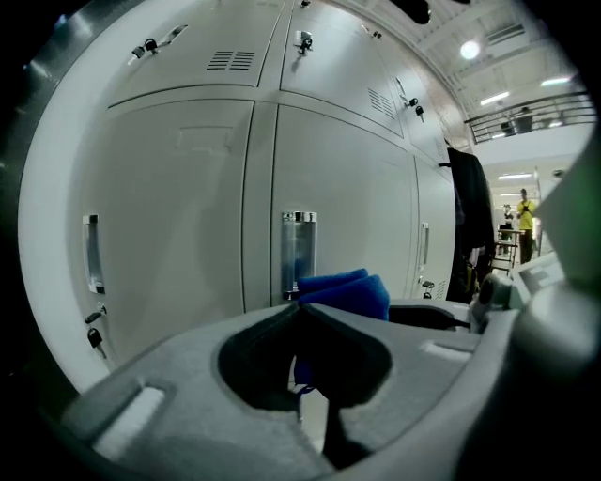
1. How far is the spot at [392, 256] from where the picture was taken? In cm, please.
Its depth is about 22 cm.
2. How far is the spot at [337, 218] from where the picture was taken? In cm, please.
Its depth is about 18 cm.
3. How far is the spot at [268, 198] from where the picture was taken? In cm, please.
Its depth is about 15 cm.
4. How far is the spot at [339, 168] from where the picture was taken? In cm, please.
Its depth is about 18 cm.
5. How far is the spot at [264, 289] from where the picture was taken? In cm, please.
Its depth is about 16 cm.
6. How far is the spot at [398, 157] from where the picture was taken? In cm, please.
Its depth is about 22 cm.
